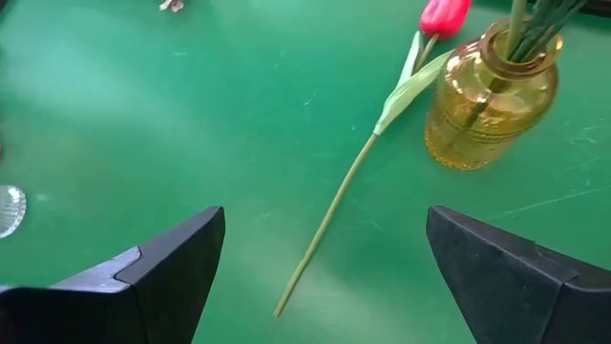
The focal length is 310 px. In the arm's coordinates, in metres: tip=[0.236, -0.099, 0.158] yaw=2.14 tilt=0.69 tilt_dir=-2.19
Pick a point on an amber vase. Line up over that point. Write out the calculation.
Amber vase: pixel (489, 96)
Where the gripper would land: (374, 242)
Offset right in the picture ≈ 0.073 m
Offset up in the picture ≈ 0.072 m
Picture right, in the arm's axes = (cos(yaw), sin(yaw)) = (cos(2.14), sin(2.14)) = (-0.539, 0.842)
Picture up, in the arm's axes = (-sin(yaw), cos(yaw)) = (-0.842, -0.539)
Move = offset right × picture right + offset up × picture up = 0.073 × (-0.539, 0.842) + 0.072 × (-0.842, -0.539) = (-0.100, 0.023) m
Goal = tip + move = (0.236, -0.099) + (-0.100, 0.023) = (0.136, -0.076) m
Distance to move = √((-0.100)² + 0.023²) = 0.103 m
Lined up already (within 0.02 m)? 0.103 ≥ 0.02, so no
